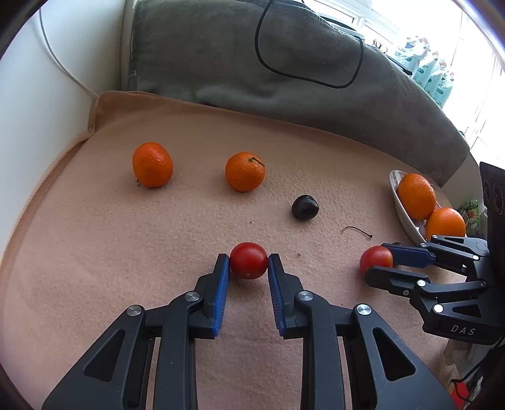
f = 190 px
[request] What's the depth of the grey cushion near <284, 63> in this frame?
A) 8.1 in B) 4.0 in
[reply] A) 8.1 in
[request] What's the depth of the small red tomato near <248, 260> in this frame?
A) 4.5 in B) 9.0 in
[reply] A) 4.5 in
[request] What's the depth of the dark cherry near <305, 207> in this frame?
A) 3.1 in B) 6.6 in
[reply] B) 6.6 in
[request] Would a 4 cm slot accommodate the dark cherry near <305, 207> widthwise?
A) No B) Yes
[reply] B) Yes
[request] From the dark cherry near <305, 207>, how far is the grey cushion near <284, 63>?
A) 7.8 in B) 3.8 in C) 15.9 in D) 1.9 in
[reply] A) 7.8 in
